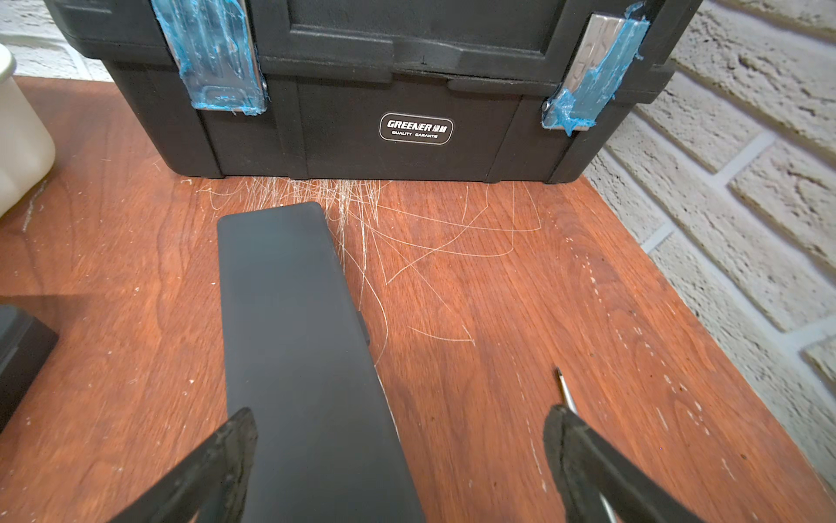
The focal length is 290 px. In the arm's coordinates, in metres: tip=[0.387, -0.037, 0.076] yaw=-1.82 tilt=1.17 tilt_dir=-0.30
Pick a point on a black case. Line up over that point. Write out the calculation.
Black case: pixel (466, 62)
Going straight down, the gripper lands at: (393, 444)
Offset right in the picture ≈ 0.033 m
Offset up in the picture ≈ 0.190 m
Picture right, in the arm's axes = (cos(yaw), sin(yaw)) = (cos(-1.82), sin(-1.82)) = (-0.247, -0.969)
Picture up, in the arm's axes = (-sin(yaw), cos(yaw)) = (0.969, -0.247)
Move = offset right · picture right + offset up · picture up = 0.033 · (-0.247, -0.969) + 0.190 · (0.969, -0.247) = (0.176, -0.079) m
New position = tip + move = (0.387, -0.037) + (0.176, -0.079) = (0.563, -0.116) m
Distance to move = √(0.176² + (-0.079)²) = 0.193 m
Lined up before moving (within 0.02 m)? 0.193 ≥ 0.02, so no
